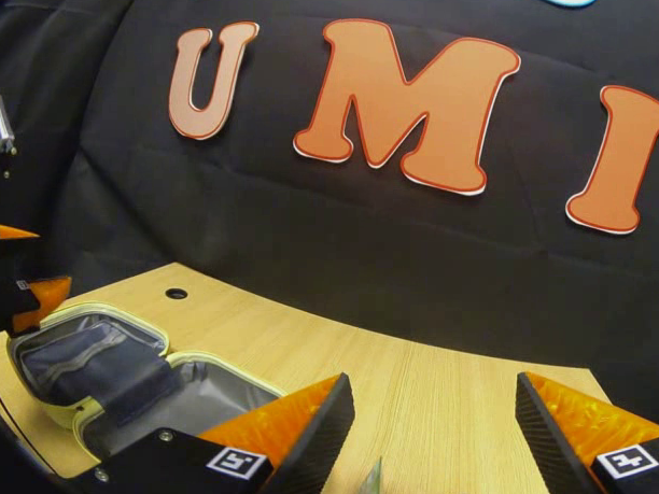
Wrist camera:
the depth at the pale wooden table @ 429,411?
a. 484 mm b. 941 mm
a. 484 mm
camera distance: the spot at 459,367 less than the spot at 615,129?
a. No b. Yes
a. No
ok so the spot at 240,268 and the spot at 346,157, which one is further away from the camera in this shot
a. the spot at 240,268 b. the spot at 346,157
a. the spot at 240,268
I want to know how far the spot at 573,115 is from the camera.
a. 1231 mm b. 258 mm c. 434 mm d. 731 mm
c. 434 mm
The spot at 414,344 from the pale wooden table @ 429,411, distance?
a. 445 mm b. 104 mm c. 215 mm d. 50 mm
c. 215 mm
Of the spot at 431,3 and the spot at 414,344, which sits deeper in the scene?
a. the spot at 414,344 b. the spot at 431,3
a. the spot at 414,344
In three-dimensional space, how far apart are the spot at 615,129 and the spot at 240,268?
a. 471 mm b. 838 mm
b. 838 mm
